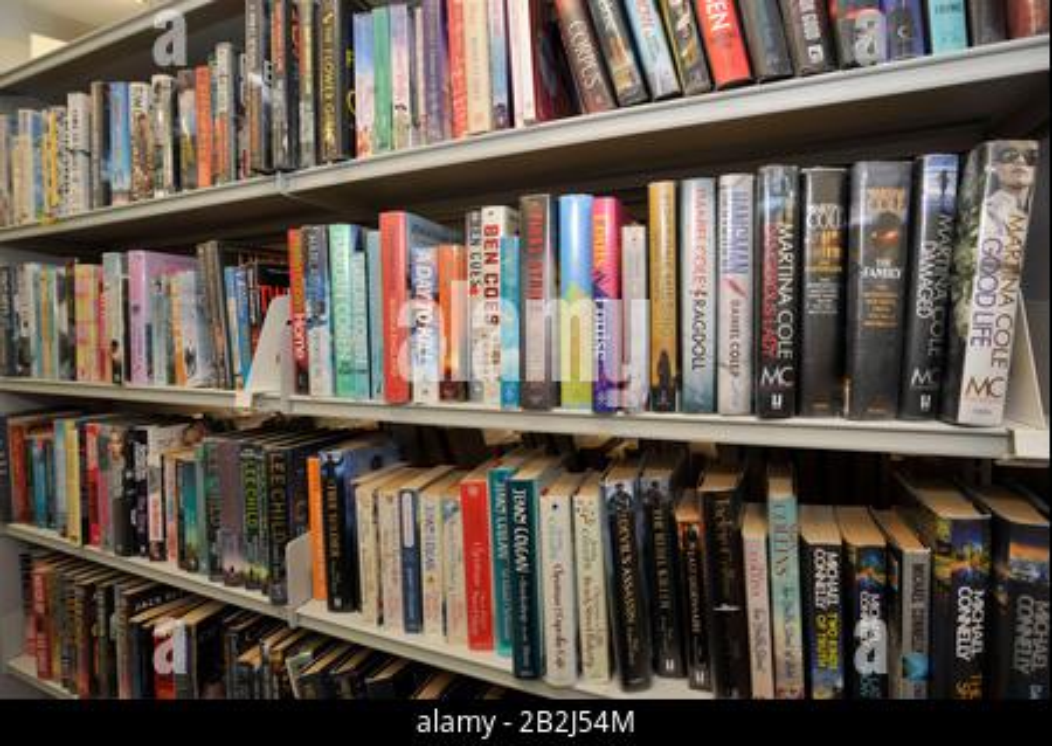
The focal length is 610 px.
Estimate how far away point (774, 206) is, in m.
0.579
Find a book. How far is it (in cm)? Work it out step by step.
Pixel: (987, 279)
Endpoints: (969, 424), (1004, 141)
Span in pixels = sqrt((1004 - 969)^2 + (424 - 141)^2) = 285 px
True span ≈ 24.5 cm
Depth = focal length * true span / span in pixels = 610 * 24.5 / 285 = 52.4 cm
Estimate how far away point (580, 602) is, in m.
0.683
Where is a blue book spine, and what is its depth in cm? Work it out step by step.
Pixel: (576, 300)
Endpoints: (573, 195), (576, 408)
Span in pixels = sqrt((576 - 573)^2 + (408 - 195)^2) = 213 px
True span ≈ 22.9 cm
Depth = focal length * true span / span in pixels = 610 * 22.9 / 213 = 65.6 cm
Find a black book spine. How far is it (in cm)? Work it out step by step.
Pixel: (929, 286)
Endpoints: (919, 417), (938, 155)
Span in pixels = sqrt((938 - 919)^2 + (417 - 155)^2) = 263 px
True span ≈ 23.9 cm
Depth = focal length * true span / span in pixels = 610 * 23.9 / 263 = 55.4 cm
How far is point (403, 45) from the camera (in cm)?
74.5
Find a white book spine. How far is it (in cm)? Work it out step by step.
Pixel: (735, 295)
Endpoints: (735, 412), (737, 174)
Span in pixels = sqrt((737 - 735)^2 + (412 - 174)^2) = 238 px
True span ≈ 23.6 cm
Depth = focal length * true span / span in pixels = 610 * 23.6 / 238 = 60.5 cm
